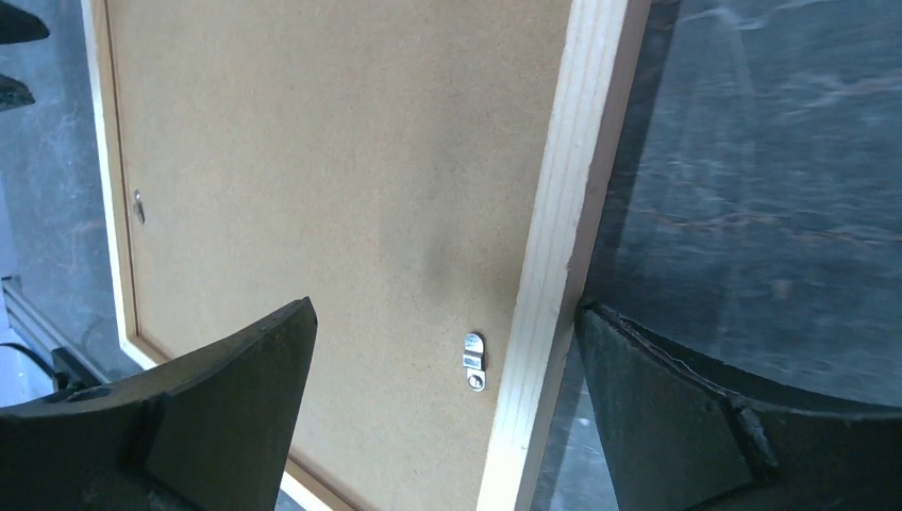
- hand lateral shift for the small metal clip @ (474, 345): Right by 1.2 cm.
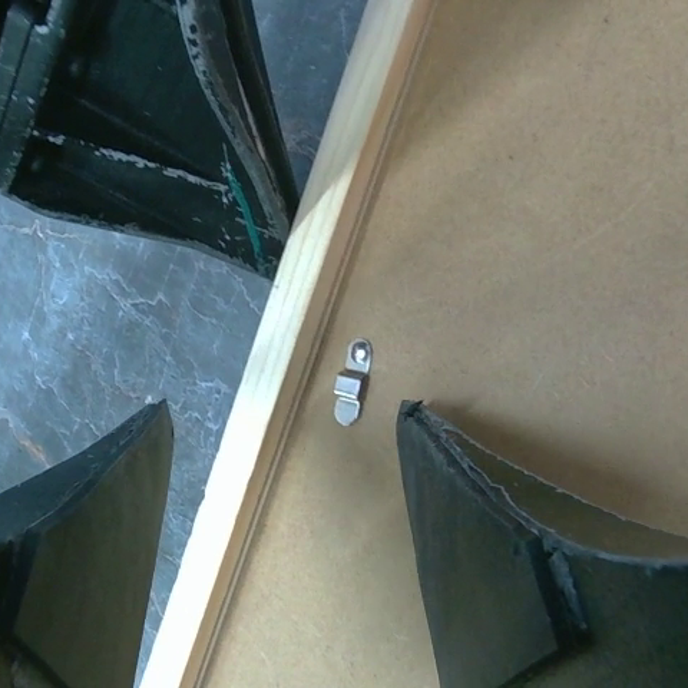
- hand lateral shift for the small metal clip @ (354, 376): Right by 1.9 cm.
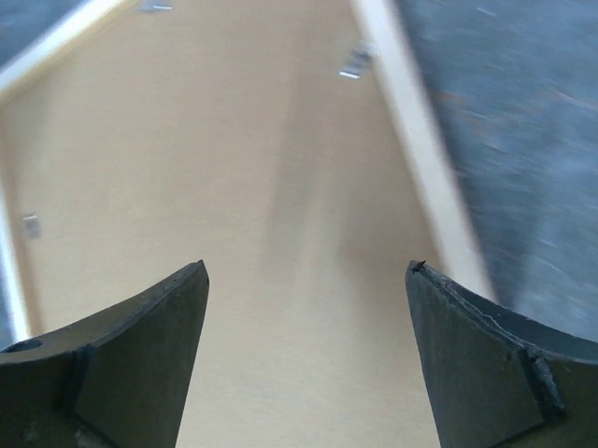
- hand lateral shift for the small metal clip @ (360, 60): Right by 2.9 cm.
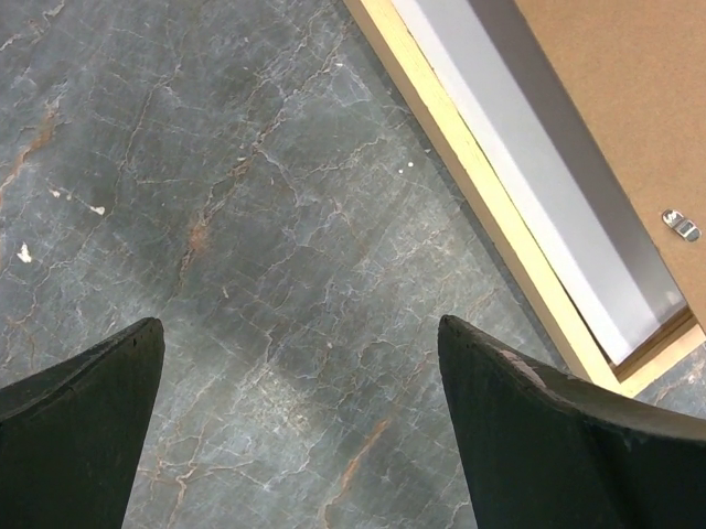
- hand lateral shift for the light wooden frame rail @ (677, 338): Right by 25.1 cm.
